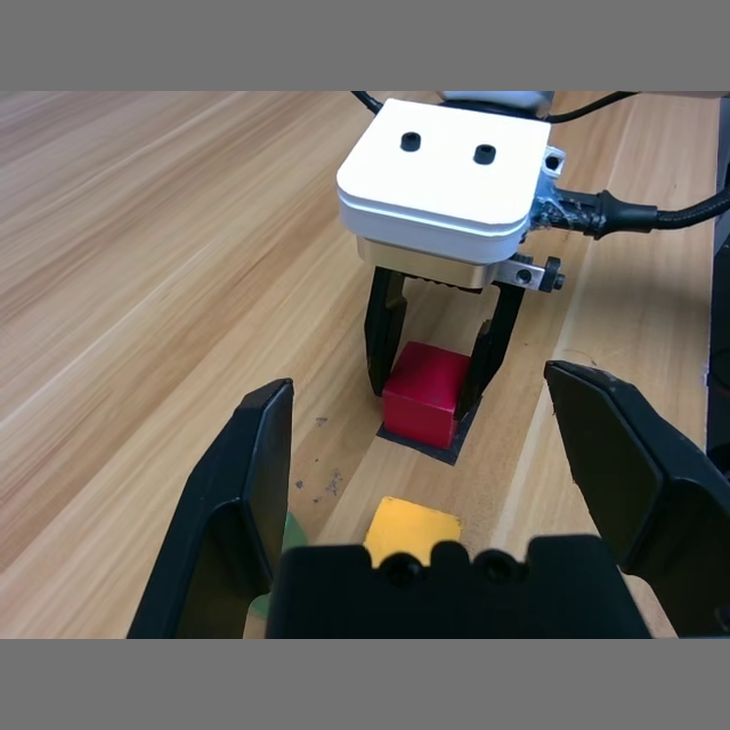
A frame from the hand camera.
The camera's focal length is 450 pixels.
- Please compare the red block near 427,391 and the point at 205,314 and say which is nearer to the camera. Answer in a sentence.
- It looks like the red block near 427,391 is nearer.
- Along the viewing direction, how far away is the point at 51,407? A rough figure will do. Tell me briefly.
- Estimated at 30 cm.
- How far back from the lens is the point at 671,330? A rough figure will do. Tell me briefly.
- 32 cm or so.
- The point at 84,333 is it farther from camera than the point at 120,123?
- Nope
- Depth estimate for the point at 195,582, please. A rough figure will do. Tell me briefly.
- Somewhere near 7 cm.
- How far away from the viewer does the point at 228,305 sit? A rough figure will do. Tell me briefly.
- 36 cm, roughly.
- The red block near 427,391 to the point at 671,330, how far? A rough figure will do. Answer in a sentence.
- The distance is about 20 cm.
